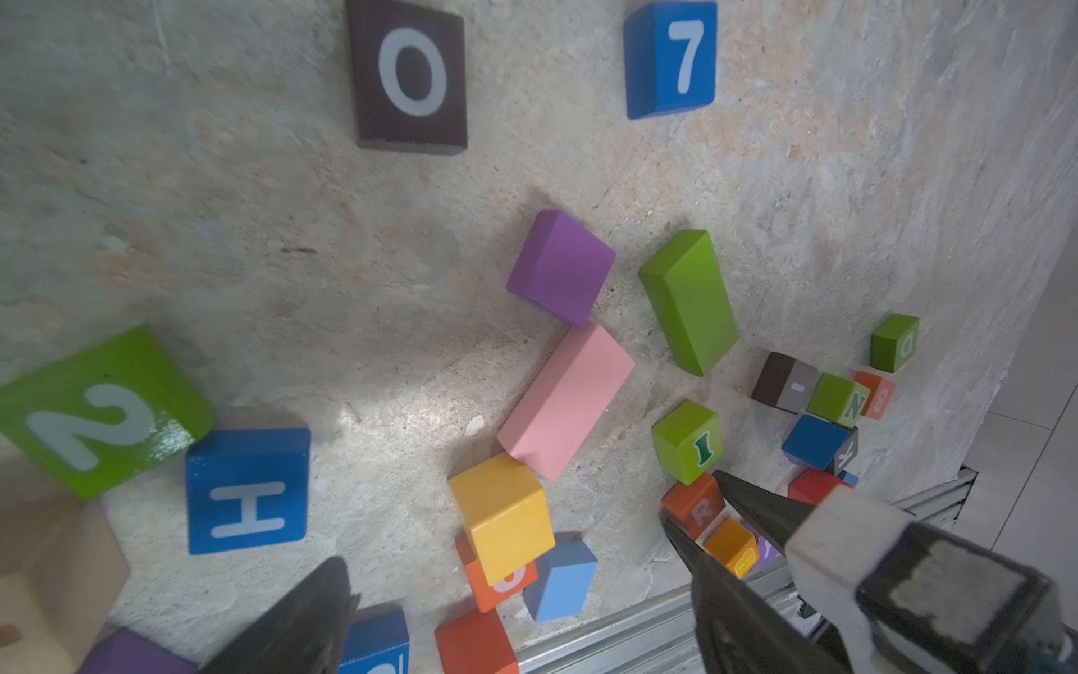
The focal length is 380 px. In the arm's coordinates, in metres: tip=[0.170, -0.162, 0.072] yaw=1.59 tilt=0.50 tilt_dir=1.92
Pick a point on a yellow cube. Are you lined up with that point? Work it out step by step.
Yellow cube: pixel (499, 495)
Spot straight below the gripper: (451, 446)
Error right in the picture ~ 0.011 m
Error up in the picture ~ -0.010 m
Picture right, in the arm's axes = (cos(yaw), sin(yaw)) = (cos(1.59), sin(1.59)) = (-0.019, 1.000)
Picture up, in the arm's axes = (-sin(yaw), cos(yaw)) = (-1.000, -0.019)
Move = error right * picture right + error up * picture up = 0.011 * (-0.019, 1.000) + (-0.010) * (-1.000, -0.019) = (0.010, 0.011) m
Target = tip + move = (0.170, -0.162) + (0.010, 0.011) = (0.180, -0.151) m
Distance to move = sqrt(0.010**2 + 0.011**2) = 0.015 m
Lined up (within 0.02 m)? 0.015 < 0.02, so yes
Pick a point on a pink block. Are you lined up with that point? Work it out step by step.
Pink block: pixel (566, 399)
Spot straight below the gripper: (451, 446)
Error right in the picture ~ 0.042 m
Error up in the picture ~ 0.016 m
Picture right, in the arm's axes = (cos(yaw), sin(yaw)) = (cos(1.59), sin(1.59)) = (-0.019, 1.000)
Picture up, in the arm's axes = (-sin(yaw), cos(yaw)) = (-1.000, -0.019)
Move = error right * picture right + error up * picture up = 0.042 * (-0.019, 1.000) + 0.016 * (-1.000, -0.019) = (-0.017, 0.042) m
Target = tip + move = (0.170, -0.162) + (-0.017, 0.042) = (0.153, -0.120) m
Distance to move = sqrt((-0.017)**2 + 0.042**2) = 0.045 m
Lined up (within 0.02 m)? 0.045 >= 0.02, so no
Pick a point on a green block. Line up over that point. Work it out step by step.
Green block: pixel (679, 274)
Spot straight below the gripper: (451, 446)
Error right in the picture ~ 0.095 m
Error up in the picture ~ 0.058 m
Picture right, in the arm's axes = (cos(yaw), sin(yaw)) = (cos(1.59), sin(1.59)) = (-0.019, 1.000)
Picture up, in the arm's axes = (-sin(yaw), cos(yaw)) = (-1.000, -0.019)
Move = error right * picture right + error up * picture up = 0.095 * (-0.019, 1.000) + 0.058 * (-1.000, -0.019) = (-0.060, 0.094) m
Target = tip + move = (0.170, -0.162) + (-0.060, 0.094) = (0.110, -0.068) m
Distance to move = sqrt((-0.060)**2 + 0.094**2) = 0.112 m
Lined up before the move (within 0.02 m)? 0.112 >= 0.02, so no
